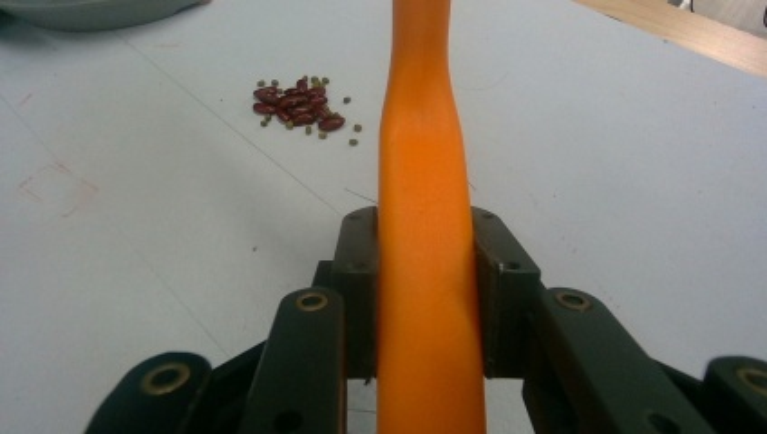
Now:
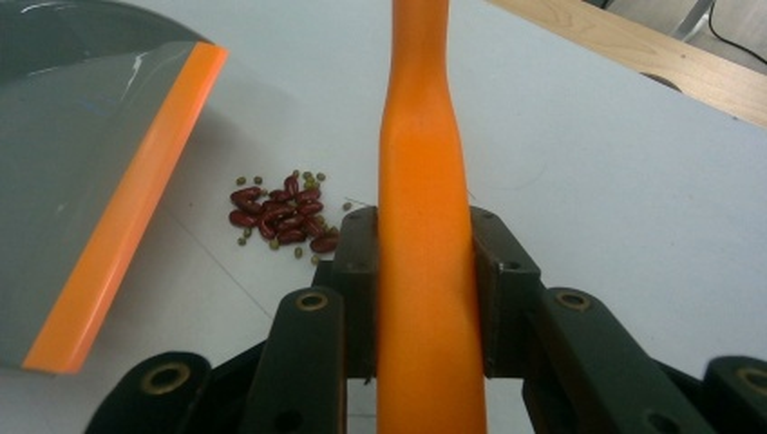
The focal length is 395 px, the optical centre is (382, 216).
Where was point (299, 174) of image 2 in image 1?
[308, 78]
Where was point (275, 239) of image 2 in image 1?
[290, 122]
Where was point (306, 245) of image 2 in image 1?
[315, 125]
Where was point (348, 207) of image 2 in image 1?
[347, 100]
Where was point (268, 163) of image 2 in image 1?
[282, 71]
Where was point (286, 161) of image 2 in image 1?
[297, 70]
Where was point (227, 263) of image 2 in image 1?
[252, 138]
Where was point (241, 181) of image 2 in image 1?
[261, 83]
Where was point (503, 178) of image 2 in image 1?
[472, 81]
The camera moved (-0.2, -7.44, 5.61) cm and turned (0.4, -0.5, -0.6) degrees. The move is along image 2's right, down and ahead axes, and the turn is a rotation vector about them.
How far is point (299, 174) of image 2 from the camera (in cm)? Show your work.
In image 1: (308, 78)
Lens distortion: small
With the camera's turn undone = (308, 78) rotated by (-0.4, 0.5, 0.6) degrees = (313, 81)
Shift in y = 81 - 174 = -93 px
Pixels from centre = 81 - 216 = -135 px
Depth = (focal length × move down - pixels from centre × move ahead) / shift = (395 × (-7.44) - (-135) × 5.61) / (-93) = (-2938.8 - (-757.35)) / (-93) = -2181.45 / (-93) = 23.5 cm
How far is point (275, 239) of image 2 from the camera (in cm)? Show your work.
In image 1: (290, 122)
Lens distortion: small
With the camera's turn undone = (290, 122) rotated by (-0.4, 0.5, 0.6) degrees = (295, 124)
Shift in y = 124 - 239 = -115 px
Pixels from centre = 124 - 216 = -92 px
Depth = (focal length × move down - pixels from centre × move ahead) / shift = (395 × (-7.44) - (-92) × 5.61) / (-115) = (-2938.8 - (-516.12)) / (-115) = -2422.68 / (-115) = 21.1 cm
